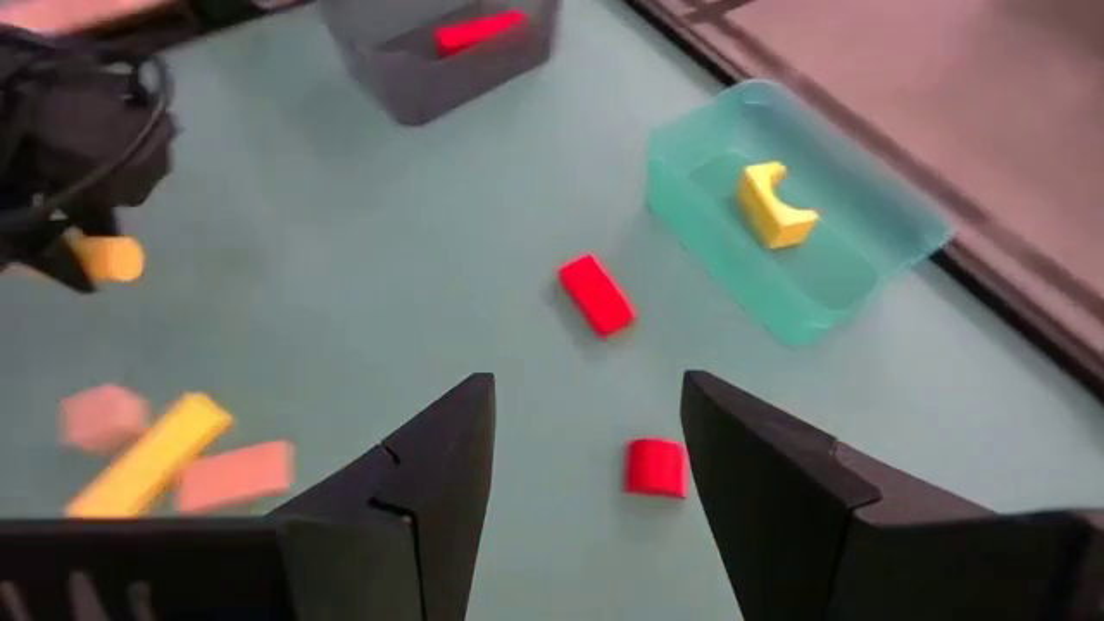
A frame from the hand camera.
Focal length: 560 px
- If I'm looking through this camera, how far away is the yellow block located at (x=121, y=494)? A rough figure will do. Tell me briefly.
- 13 inches.
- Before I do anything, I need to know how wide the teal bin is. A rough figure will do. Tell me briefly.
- roughly 8 inches
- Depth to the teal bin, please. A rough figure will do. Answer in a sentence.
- The camera is 17 inches from the teal bin.
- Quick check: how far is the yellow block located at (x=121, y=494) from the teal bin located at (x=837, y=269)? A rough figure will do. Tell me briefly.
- Around 20 inches.
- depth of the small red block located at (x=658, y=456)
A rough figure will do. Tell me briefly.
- 13 inches from the camera.
